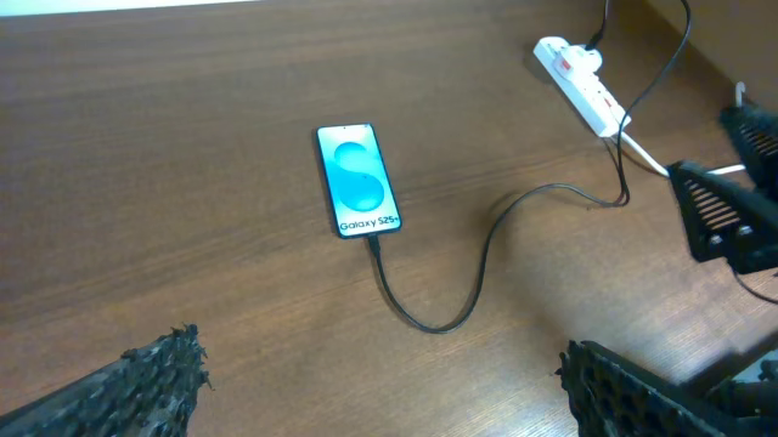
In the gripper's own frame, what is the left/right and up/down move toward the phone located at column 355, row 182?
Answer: left: 0.041 m, down: 0.098 m
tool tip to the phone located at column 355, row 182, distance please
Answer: 0.392 m
